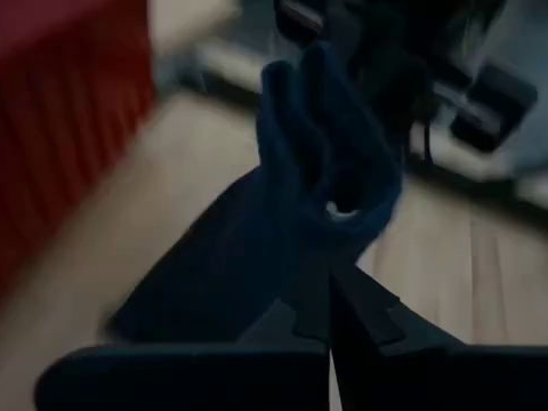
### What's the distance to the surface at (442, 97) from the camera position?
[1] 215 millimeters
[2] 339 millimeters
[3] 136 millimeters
1

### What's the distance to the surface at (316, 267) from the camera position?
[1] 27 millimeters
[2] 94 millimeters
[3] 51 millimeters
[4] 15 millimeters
2

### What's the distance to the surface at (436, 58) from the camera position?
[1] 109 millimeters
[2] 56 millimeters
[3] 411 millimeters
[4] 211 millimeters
4

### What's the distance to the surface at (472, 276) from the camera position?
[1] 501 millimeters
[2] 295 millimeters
1

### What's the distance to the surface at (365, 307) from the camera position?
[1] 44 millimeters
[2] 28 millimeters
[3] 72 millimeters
3

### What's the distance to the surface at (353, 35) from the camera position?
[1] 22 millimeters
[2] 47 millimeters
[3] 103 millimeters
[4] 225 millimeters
4

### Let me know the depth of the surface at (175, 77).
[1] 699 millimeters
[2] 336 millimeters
1

